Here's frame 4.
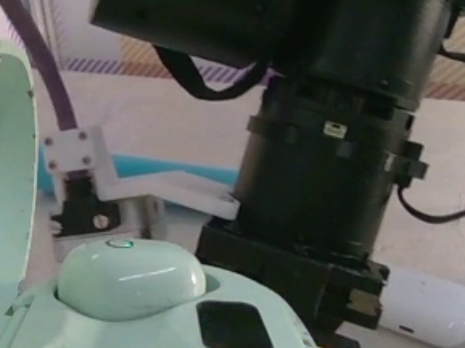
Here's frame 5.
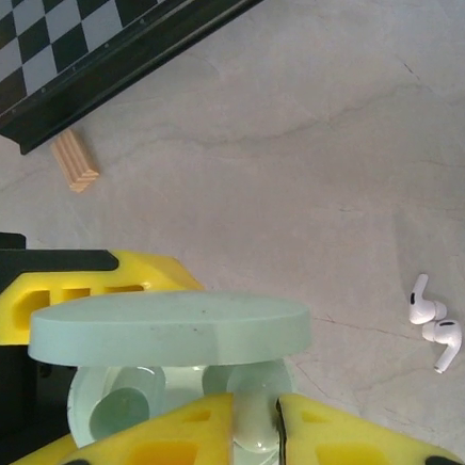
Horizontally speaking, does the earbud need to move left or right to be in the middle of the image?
left
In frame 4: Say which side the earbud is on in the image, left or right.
left
